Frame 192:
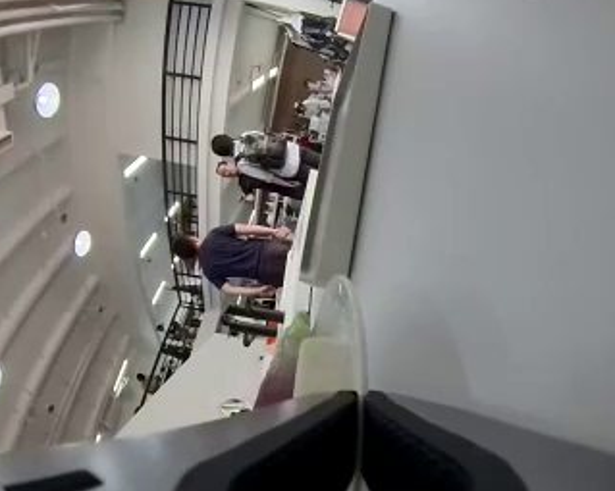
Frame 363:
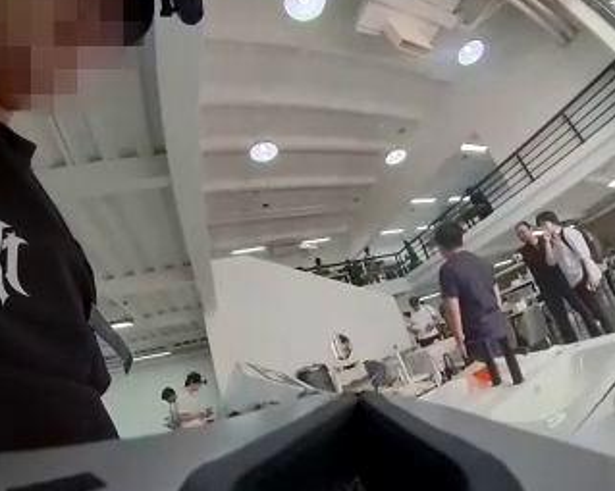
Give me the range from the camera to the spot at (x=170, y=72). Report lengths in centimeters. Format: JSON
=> {"estimate_cm": 116}
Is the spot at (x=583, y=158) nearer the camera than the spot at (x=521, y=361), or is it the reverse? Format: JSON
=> {"estimate": "spot at (x=521, y=361)"}
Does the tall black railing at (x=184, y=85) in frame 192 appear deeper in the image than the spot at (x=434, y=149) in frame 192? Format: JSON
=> {"estimate": true}
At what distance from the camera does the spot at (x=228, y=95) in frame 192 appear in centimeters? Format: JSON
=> {"estimate_cm": 412}
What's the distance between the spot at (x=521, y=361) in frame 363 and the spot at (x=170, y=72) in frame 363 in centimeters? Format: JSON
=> {"estimate_cm": 194}
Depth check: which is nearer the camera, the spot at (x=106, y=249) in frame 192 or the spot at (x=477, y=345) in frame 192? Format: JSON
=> {"estimate": "spot at (x=477, y=345) in frame 192"}
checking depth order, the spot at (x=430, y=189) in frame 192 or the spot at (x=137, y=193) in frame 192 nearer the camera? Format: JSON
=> {"estimate": "spot at (x=430, y=189) in frame 192"}
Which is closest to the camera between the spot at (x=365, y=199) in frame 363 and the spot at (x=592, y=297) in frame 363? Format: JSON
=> {"estimate": "spot at (x=592, y=297) in frame 363"}
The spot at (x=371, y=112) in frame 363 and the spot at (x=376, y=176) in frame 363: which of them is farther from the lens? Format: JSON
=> {"estimate": "spot at (x=376, y=176) in frame 363"}
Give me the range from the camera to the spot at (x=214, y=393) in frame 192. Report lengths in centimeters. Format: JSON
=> {"estimate_cm": 441}
